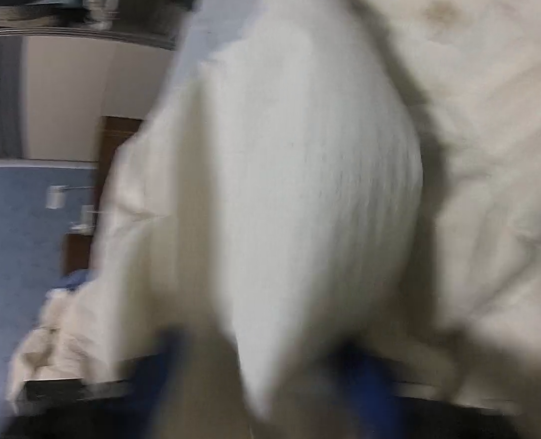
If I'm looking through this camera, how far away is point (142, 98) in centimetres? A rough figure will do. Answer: 143 cm
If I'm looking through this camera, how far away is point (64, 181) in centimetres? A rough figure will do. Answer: 154 cm
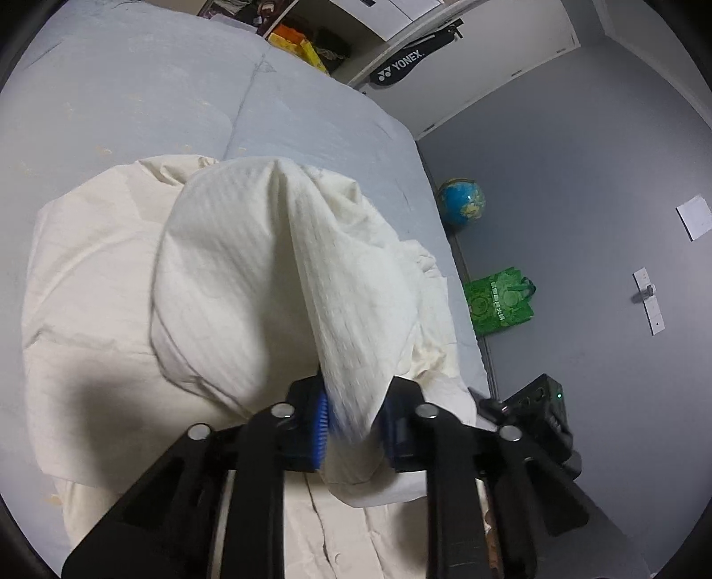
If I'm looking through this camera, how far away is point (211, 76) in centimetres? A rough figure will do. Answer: 33 cm
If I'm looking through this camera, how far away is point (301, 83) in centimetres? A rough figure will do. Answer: 53 cm
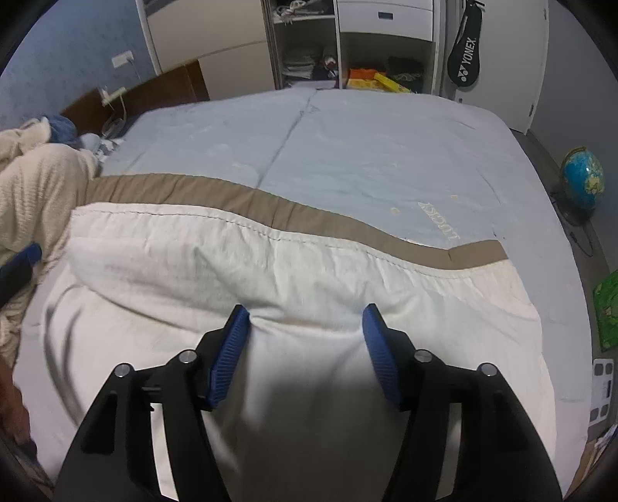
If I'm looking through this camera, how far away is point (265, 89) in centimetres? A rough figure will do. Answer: 112 cm
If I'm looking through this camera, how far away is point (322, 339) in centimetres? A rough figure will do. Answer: 12 cm
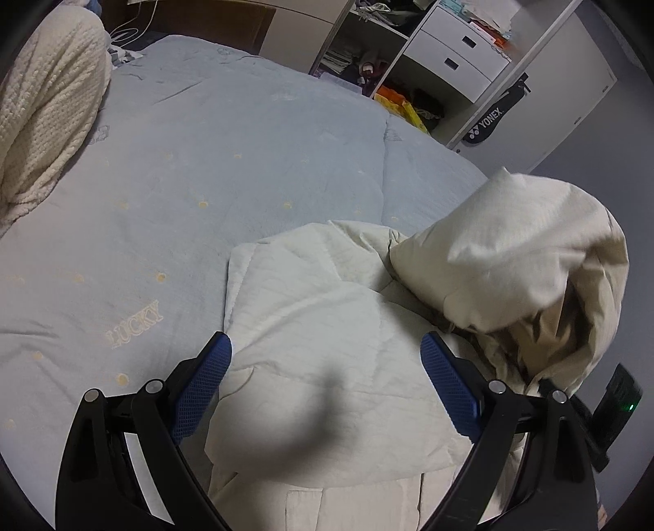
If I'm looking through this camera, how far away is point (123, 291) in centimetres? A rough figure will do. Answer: 20 cm
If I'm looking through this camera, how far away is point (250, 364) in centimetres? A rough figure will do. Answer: 17 cm
